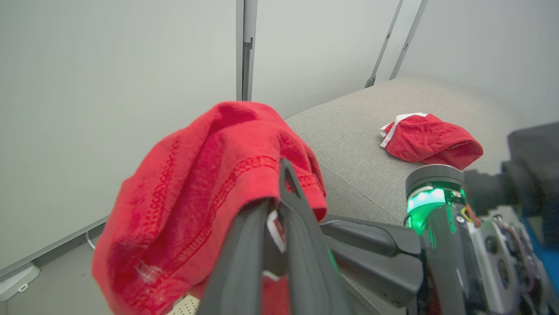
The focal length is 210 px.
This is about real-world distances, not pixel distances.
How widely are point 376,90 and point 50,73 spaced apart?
0.92 m

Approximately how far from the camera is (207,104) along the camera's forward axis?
66.0 centimetres

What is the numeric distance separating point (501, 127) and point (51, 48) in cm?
123.0

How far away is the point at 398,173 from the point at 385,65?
127.6 cm

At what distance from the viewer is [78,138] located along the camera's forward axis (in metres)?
0.46

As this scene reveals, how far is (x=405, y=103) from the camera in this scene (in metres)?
0.72

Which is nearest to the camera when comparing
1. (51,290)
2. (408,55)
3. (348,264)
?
(348,264)

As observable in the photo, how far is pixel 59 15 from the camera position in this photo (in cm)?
34.3

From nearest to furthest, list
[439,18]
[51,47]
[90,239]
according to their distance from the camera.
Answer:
1. [51,47]
2. [90,239]
3. [439,18]

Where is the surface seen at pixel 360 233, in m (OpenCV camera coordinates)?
(0.045, 0.046, 0.119)

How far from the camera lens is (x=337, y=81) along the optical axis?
1182 mm

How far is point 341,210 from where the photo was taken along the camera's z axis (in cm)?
43.6

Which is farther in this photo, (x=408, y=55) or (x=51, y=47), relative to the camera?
(x=408, y=55)

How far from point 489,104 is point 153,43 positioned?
125.7 cm

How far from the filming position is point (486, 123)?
699 mm

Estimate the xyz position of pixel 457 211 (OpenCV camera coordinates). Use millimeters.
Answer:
(103, 34, 119)

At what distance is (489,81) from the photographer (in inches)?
40.84

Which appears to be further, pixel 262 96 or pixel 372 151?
pixel 262 96

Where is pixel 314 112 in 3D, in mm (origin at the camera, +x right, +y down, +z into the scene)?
(105, -115, 638)

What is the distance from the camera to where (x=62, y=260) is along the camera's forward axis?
1.817ft

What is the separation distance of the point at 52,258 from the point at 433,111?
1.23 meters

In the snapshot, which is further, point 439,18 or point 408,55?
point 408,55

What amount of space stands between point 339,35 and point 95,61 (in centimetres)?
92.8
